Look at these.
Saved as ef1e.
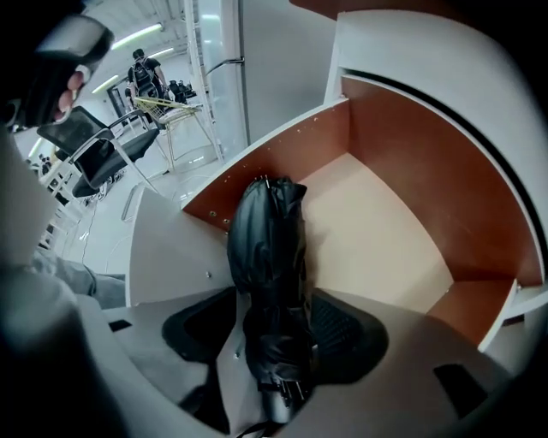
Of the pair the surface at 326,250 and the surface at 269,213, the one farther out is the surface at 326,250.
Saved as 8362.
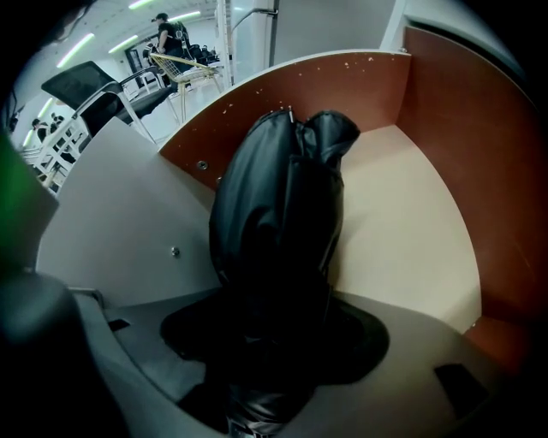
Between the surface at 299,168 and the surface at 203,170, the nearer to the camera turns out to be the surface at 299,168.
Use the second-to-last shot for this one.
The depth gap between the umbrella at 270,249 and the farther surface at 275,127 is 33.1 centimeters.
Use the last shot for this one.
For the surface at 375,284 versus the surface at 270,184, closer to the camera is the surface at 270,184.
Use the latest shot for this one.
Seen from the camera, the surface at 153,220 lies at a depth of 7.5 centimeters.
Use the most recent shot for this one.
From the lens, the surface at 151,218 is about 7.3 centimeters away.
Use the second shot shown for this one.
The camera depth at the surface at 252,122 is 9.2 centimeters.
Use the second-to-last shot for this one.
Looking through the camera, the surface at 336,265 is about 14.8 centimeters away.
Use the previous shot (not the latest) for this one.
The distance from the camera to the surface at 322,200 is 18.3 centimeters.
